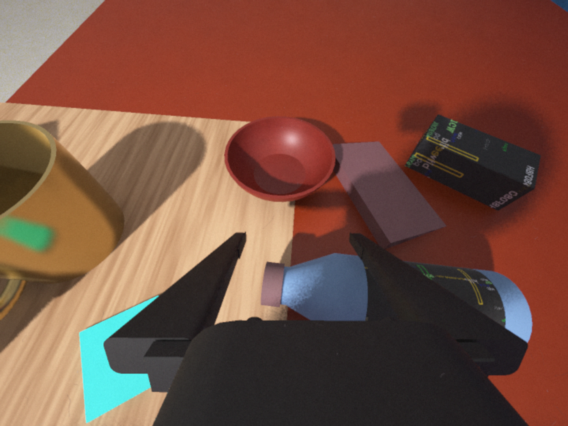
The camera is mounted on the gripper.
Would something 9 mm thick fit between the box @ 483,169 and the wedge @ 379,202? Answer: No
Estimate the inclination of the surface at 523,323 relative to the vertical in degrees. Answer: 66°
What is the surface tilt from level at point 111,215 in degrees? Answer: 85°
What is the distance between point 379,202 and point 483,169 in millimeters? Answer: 99 mm
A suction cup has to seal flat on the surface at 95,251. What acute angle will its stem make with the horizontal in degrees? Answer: 5°
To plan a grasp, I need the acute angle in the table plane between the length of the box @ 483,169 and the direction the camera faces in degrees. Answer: 57°
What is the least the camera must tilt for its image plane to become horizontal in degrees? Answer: 30°
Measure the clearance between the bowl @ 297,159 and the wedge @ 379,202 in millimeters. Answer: 11 mm
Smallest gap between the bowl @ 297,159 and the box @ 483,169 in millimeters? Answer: 89 mm
